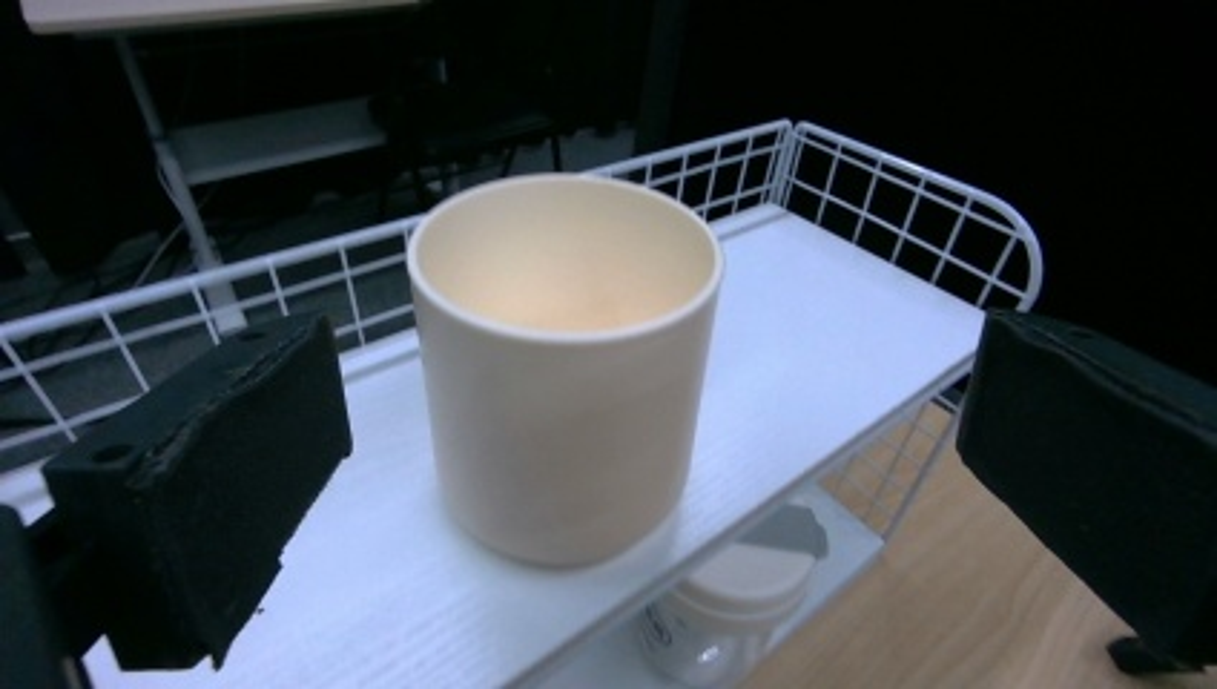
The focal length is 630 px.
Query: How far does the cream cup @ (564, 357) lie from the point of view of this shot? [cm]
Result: around 13 cm
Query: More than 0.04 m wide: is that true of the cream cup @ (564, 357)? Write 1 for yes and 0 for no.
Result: 1
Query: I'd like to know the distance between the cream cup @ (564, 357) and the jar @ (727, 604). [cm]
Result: around 18 cm
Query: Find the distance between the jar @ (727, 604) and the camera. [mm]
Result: around 265 mm
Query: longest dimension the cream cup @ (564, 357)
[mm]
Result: around 116 mm
